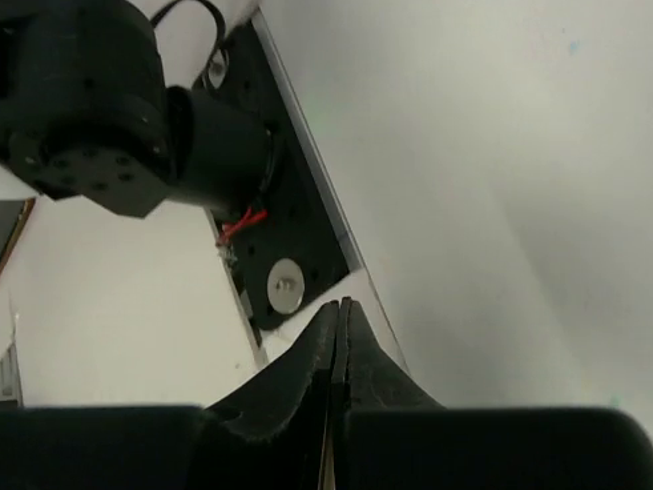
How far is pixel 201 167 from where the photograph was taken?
0.28 m

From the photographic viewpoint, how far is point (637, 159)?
178 millimetres

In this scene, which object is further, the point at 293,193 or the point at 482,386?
the point at 293,193

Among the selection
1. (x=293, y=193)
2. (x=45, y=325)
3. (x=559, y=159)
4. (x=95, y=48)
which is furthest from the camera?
(x=45, y=325)

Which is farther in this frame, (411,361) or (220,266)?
(220,266)

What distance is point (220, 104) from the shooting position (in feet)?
0.96

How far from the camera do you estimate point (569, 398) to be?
0.19 metres

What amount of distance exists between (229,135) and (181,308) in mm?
147

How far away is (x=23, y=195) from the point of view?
9.86 inches

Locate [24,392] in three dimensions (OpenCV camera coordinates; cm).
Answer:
(-32.2, 15.7, 57.9)

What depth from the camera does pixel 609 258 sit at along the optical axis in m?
0.18

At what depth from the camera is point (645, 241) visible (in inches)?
6.83

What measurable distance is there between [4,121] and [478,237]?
0.635ft

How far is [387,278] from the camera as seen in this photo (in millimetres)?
252

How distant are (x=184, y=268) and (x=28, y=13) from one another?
0.635 ft

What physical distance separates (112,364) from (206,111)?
0.859ft

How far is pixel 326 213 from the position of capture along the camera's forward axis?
0.29 m

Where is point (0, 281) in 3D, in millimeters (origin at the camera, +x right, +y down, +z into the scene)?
(-414, 47, 692)

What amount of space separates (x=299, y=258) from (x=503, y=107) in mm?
133

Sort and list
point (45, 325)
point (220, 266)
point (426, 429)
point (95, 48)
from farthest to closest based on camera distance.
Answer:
1. point (45, 325)
2. point (220, 266)
3. point (95, 48)
4. point (426, 429)

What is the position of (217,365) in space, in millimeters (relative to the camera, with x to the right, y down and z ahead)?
(-69, 77, 340)

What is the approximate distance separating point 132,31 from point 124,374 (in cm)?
28.1
